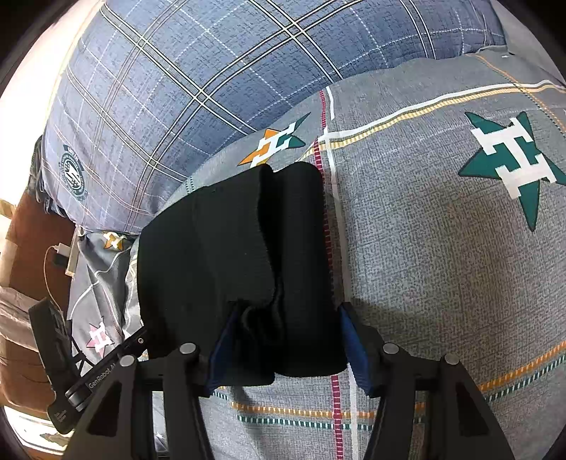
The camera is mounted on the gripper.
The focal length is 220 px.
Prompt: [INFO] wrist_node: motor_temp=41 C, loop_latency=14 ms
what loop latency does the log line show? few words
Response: 14 ms

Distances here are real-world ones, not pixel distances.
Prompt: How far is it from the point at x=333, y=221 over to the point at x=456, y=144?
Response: 0.110 m

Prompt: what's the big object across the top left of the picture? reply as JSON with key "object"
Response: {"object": "blue plaid pillow"}

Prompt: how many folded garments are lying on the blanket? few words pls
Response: just one

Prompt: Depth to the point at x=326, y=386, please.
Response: 0.111 m

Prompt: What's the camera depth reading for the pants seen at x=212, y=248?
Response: 0.149 m

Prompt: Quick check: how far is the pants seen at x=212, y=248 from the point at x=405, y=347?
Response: 0.139 m

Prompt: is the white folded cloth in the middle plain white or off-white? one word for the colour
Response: Black

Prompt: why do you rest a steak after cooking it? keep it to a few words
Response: so it keeps its juices

